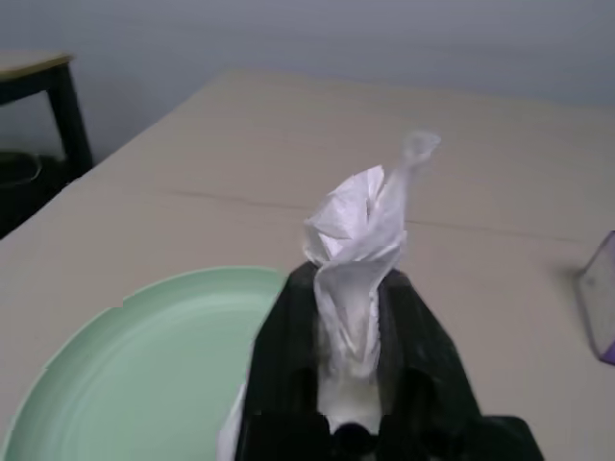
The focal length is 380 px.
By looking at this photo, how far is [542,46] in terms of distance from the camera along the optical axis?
45.72 inches

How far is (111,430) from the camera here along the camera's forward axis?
0.647ft

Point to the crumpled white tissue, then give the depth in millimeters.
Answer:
(357, 241), 113 millimeters

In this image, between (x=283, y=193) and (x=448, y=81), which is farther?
(x=448, y=81)

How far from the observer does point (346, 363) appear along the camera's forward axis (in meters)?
0.107

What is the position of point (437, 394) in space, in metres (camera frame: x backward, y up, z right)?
(-0.072, -0.030, 0.025)

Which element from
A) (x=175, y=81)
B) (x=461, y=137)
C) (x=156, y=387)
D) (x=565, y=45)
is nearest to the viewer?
(x=156, y=387)

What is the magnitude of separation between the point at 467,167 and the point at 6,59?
1.018m

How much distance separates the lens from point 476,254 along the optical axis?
360mm

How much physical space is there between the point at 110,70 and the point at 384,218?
155.6 cm

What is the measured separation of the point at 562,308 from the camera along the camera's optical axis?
1.009ft

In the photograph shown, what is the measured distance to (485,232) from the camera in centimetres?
39.1

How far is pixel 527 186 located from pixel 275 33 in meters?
1.016

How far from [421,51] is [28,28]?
1.346m

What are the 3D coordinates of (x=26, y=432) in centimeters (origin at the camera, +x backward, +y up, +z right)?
(-17.6, -9.3, -13.2)

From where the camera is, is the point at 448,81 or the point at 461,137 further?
the point at 448,81

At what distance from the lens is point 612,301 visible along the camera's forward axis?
26.1 centimetres

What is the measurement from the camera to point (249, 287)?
27.7 cm
